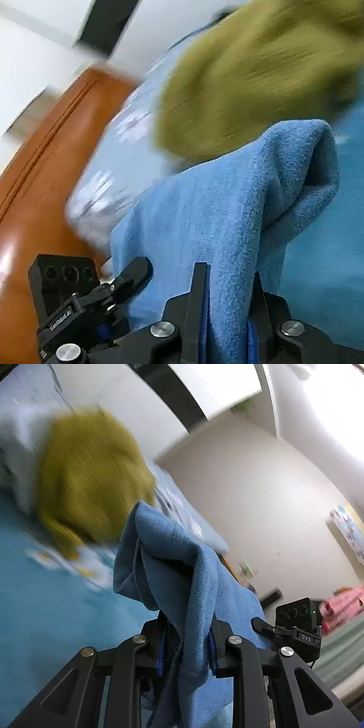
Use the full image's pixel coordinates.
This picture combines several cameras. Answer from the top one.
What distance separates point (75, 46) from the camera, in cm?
About 188.6 centimeters from the camera.
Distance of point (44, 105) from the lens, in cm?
Maybe 153.3 centimeters.
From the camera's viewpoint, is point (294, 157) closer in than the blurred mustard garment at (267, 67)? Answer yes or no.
yes
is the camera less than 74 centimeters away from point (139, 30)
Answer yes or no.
no
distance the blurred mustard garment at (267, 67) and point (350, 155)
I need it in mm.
Somewhere around 157 millimeters.
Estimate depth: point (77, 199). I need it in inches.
Estimated at 38.0 inches.
